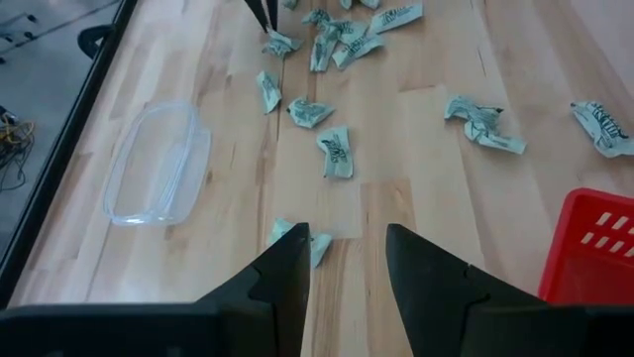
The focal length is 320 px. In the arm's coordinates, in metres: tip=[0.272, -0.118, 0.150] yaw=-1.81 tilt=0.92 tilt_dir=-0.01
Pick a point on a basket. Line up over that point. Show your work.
Basket: pixel (592, 263)
Spot straight below the gripper: (393, 309)
Offset right in the image ~ 0.133 m
Offset up in the image ~ 0.021 m
Image right, in the arm's axes = (cos(yaw), sin(yaw)) = (cos(-1.81), sin(-1.81)) = (-0.237, -0.972)
Image up, in the arm's axes = (-sin(yaw), cos(yaw)) = (0.972, -0.237)
Move = offset right * image right + offset up * image up = 0.133 * (-0.237, -0.972) + 0.021 * (0.972, -0.237) = (-0.011, -0.134) m
Goal = tip + move = (0.272, -0.118) + (-0.011, -0.134) = (0.261, -0.252) m
Length of the move = sqrt((-0.011)**2 + (-0.134)**2) = 0.134 m
Lined up to begin with (within 0.02 m)? 0.134 >= 0.02, so no
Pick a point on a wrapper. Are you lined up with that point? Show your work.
Wrapper: pixel (335, 154)
Spot straight below the gripper: (393, 309)
Offset right in the image ~ -0.037 m
Offset up in the image ~ 0.137 m
Image right, in the arm's axes = (cos(yaw), sin(yaw)) = (cos(-1.81), sin(-1.81)) = (-0.237, -0.972)
Image up, in the arm's axes = (-sin(yaw), cos(yaw)) = (0.972, -0.237)
Move = offset right * image right + offset up * image up = -0.037 * (-0.237, -0.972) + 0.137 * (0.972, -0.237) = (0.142, 0.003) m
Goal = tip + move = (0.272, -0.118) + (0.142, 0.003) = (0.414, -0.115) m
Length of the move = sqrt(0.142**2 + 0.003**2) = 0.142 m
Lined up (within 0.02 m)? 0.142 >= 0.02, so no
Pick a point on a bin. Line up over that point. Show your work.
Bin: pixel (158, 163)
Spot straight below the gripper: (393, 309)
Offset right in the image ~ -0.275 m
Offset up in the image ~ 0.190 m
Image right, in the arm's axes = (cos(yaw), sin(yaw)) = (cos(-1.81), sin(-1.81)) = (-0.237, -0.972)
Image up, in the arm's axes = (-sin(yaw), cos(yaw)) = (0.972, -0.237)
Move = offset right * image right + offset up * image up = -0.275 * (-0.237, -0.972) + 0.190 * (0.972, -0.237) = (0.250, 0.222) m
Goal = tip + move = (0.272, -0.118) + (0.250, 0.222) = (0.522, 0.104) m
Length of the move = sqrt(0.250**2 + 0.222**2) = 0.334 m
Lined up to begin with (within 0.02 m)? 0.334 >= 0.02, so no
